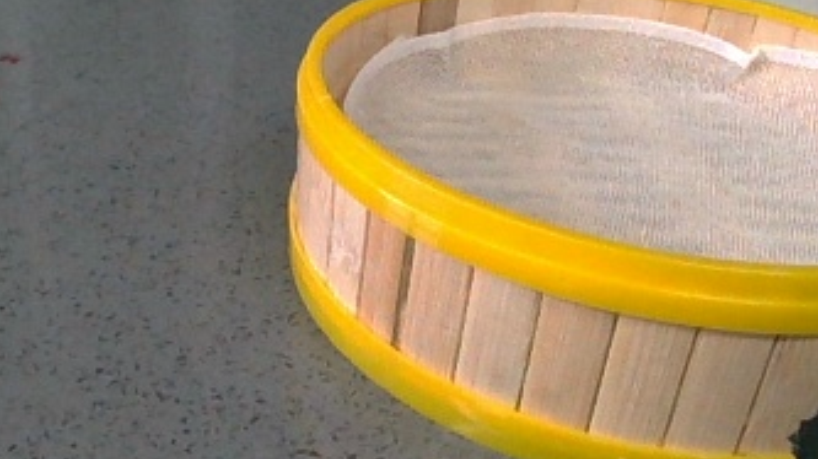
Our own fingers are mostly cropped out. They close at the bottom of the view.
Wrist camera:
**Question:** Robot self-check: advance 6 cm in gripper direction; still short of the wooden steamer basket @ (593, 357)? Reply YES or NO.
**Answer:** YES

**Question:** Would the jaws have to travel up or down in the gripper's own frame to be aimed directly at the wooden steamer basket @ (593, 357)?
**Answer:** down

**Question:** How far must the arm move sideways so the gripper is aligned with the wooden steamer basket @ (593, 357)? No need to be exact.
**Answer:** right: 6 cm

